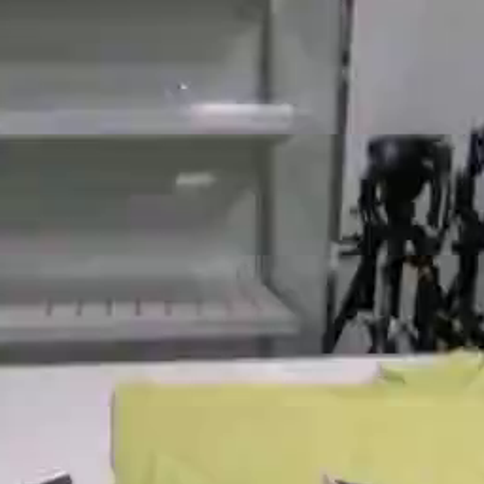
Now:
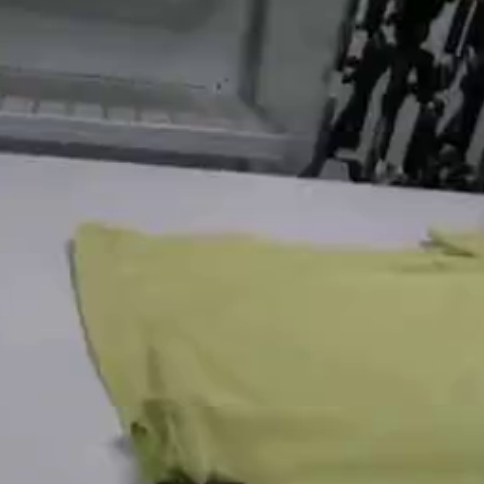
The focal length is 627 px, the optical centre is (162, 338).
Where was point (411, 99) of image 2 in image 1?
[408, 266]
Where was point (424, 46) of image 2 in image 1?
[414, 220]
